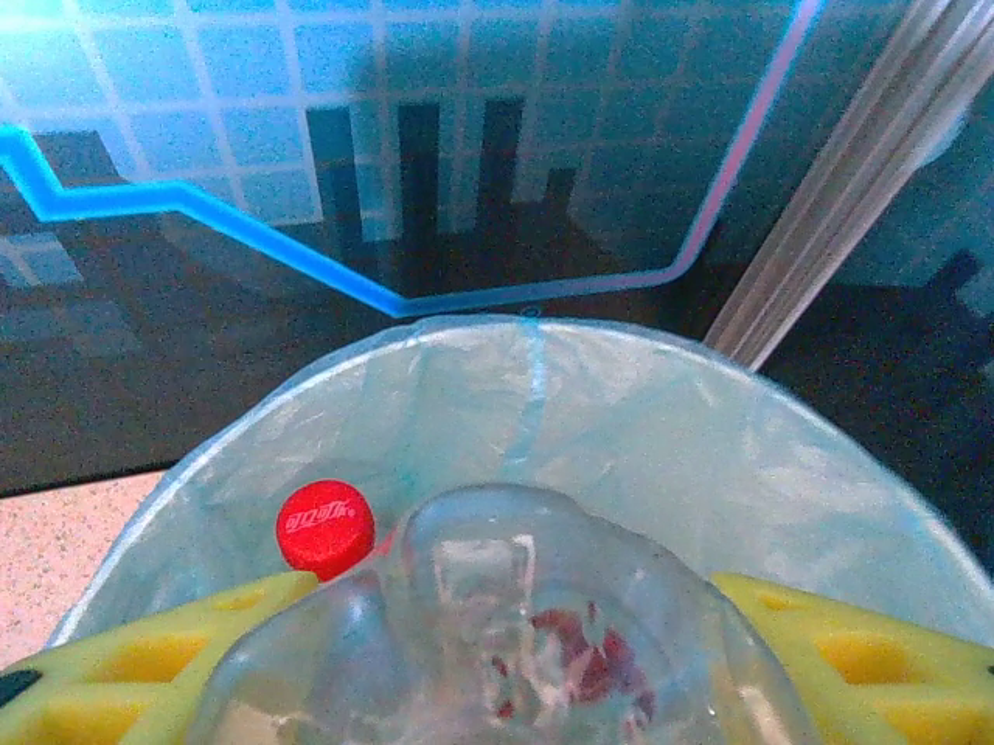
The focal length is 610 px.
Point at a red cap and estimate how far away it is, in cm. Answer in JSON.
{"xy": [325, 525], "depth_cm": 19.1}
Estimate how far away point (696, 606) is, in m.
0.082
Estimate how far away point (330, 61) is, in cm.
26.3
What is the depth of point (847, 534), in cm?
20.0
